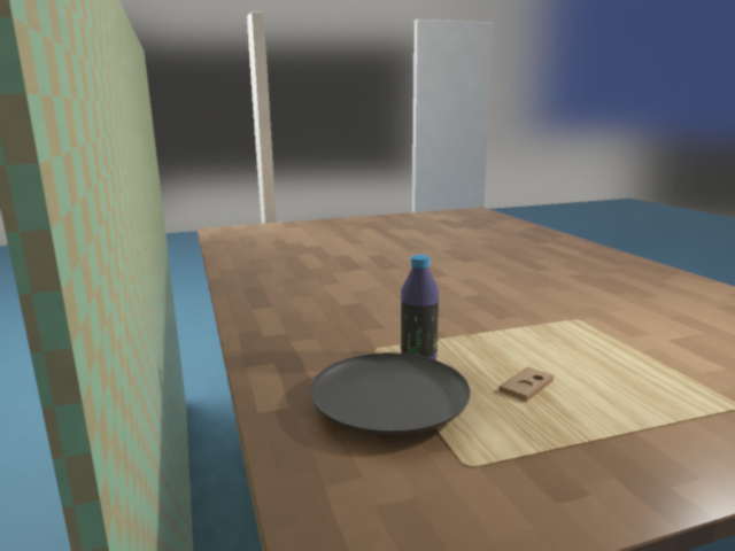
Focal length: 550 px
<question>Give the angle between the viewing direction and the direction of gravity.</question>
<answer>73 degrees</answer>
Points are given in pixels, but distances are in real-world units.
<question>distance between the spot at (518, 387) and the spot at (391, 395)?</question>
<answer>18.0 cm</answer>
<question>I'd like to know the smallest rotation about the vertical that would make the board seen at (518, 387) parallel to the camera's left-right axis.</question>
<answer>47 degrees</answer>
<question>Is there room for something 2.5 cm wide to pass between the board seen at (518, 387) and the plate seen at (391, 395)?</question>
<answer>Yep</answer>
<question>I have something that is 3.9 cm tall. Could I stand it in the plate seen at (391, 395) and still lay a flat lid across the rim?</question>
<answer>Nope</answer>
